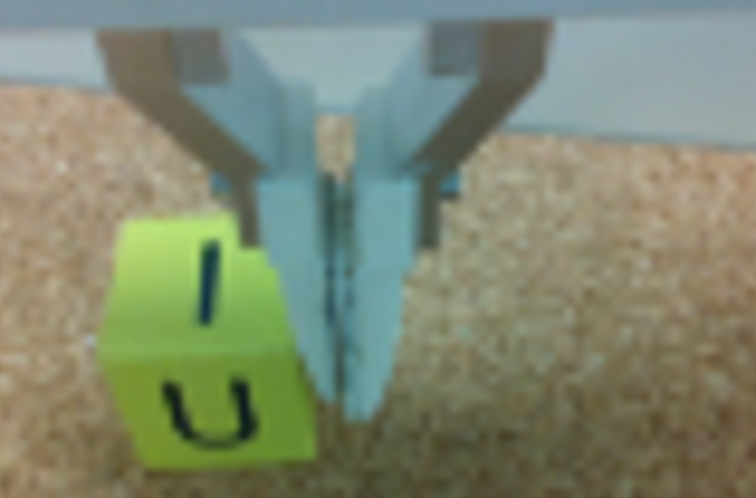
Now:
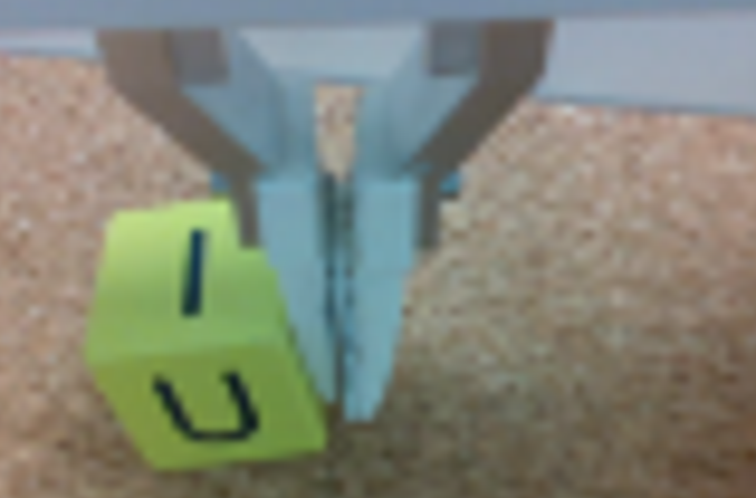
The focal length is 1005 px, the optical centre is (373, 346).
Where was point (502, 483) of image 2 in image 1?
[278, 466]
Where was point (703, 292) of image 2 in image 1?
[478, 289]
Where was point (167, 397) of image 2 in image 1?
moved
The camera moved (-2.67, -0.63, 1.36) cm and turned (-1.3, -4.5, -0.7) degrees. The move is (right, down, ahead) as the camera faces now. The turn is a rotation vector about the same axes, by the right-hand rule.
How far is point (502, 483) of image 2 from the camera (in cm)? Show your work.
Same point in image 1: (278, 466)
Lens distortion: small
Corrected for the turn = (278, 466) rotated by (1.3, 4.5, 0.7) degrees = (356, 442)
Shift in x = 356 - 502 = -146 px
Pixels from centre = 356 - 373 = -17 px
Depth = (focal length * move right - pixels from centre * move ahead) / shift = (1005 * (-2.67) - (-17) * 1.36) / (-146) = (-2683.35 - (-23.12)) / (-146) = -2660.23 / (-146) = 18.2 cm
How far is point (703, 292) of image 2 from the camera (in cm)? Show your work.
Same point in image 1: (478, 289)
Lens distortion: small
Corrected for the turn = (478, 289) rotated by (1.3, 4.5, 0.7) degrees = (560, 267)
Shift in x = 560 - 703 = -143 px
Pixels from centre = 560 - 373 = 187 px
Depth = (focal length * move right - pixels from centre * move ahead) / shift = (1005 * (-2.67) - 187 * 1.36) / (-143) = (-2683.35 - 254.32) / (-143) = -2937.67 / (-143) = 20.5 cm
